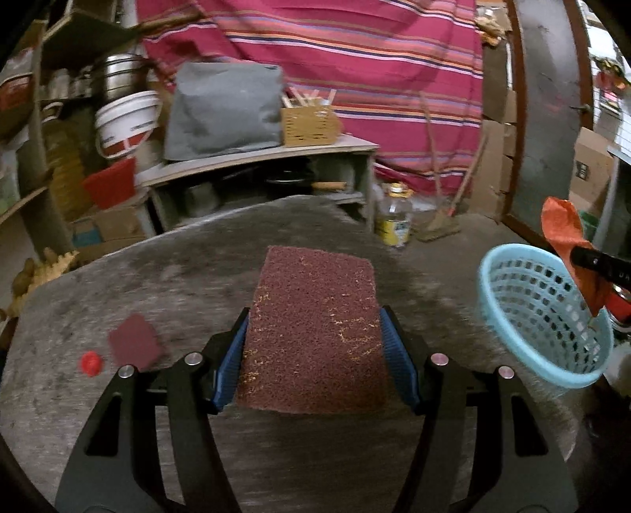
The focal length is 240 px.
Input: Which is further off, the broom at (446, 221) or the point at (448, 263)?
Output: the broom at (446, 221)
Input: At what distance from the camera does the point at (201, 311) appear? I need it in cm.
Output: roughly 24.0 cm
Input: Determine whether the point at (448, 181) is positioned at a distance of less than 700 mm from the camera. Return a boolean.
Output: false
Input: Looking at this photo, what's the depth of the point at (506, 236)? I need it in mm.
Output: roughly 1215 mm
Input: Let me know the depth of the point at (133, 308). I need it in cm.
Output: roughly 24.3 cm
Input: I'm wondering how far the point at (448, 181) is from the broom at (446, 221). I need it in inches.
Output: roughly 10.8 in
